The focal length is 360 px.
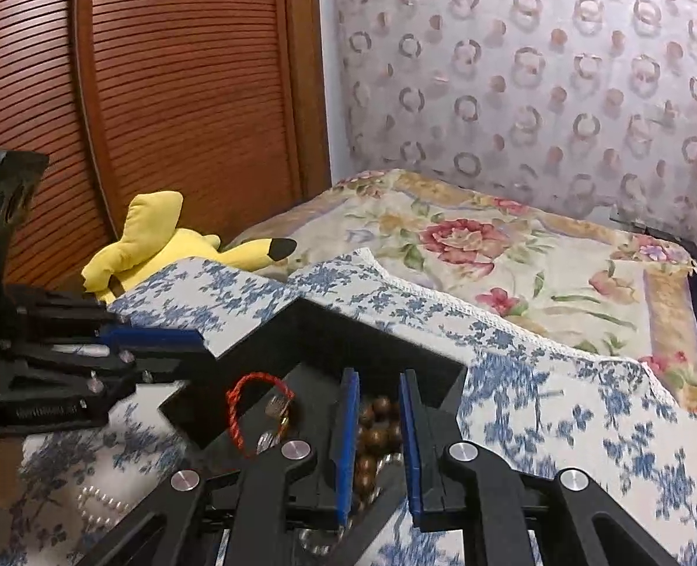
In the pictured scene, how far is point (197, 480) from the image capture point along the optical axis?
0.07 m

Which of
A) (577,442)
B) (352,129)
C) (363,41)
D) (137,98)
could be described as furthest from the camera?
(352,129)

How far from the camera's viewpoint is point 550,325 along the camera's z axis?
67.1 cm

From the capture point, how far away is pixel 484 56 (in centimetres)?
150.4

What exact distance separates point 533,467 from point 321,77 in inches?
88.54

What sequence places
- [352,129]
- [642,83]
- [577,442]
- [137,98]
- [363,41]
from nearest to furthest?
[577,442] → [137,98] → [642,83] → [363,41] → [352,129]

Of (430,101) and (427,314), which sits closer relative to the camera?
(427,314)

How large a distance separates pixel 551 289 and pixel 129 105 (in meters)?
1.14

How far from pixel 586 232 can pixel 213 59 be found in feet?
4.23

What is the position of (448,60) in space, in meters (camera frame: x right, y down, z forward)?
(0.510, -1.203, 1.610)

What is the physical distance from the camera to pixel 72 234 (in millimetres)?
683

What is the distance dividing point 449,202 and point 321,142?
4.061 ft

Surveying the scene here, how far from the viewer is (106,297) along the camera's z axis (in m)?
0.55

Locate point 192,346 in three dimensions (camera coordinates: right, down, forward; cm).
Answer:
(-8.1, 3.2, 17.2)

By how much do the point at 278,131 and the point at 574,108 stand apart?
4.674 ft

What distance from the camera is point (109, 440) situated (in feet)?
0.72

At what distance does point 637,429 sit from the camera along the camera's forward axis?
0.18 meters

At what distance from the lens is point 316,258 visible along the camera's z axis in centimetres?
91.0

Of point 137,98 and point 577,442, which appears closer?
point 577,442

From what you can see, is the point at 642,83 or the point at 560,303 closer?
the point at 560,303

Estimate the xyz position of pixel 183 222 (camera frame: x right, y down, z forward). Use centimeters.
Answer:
(-47.7, -17.6, 94.8)

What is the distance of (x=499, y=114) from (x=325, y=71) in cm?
107.2

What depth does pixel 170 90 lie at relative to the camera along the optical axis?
776 millimetres
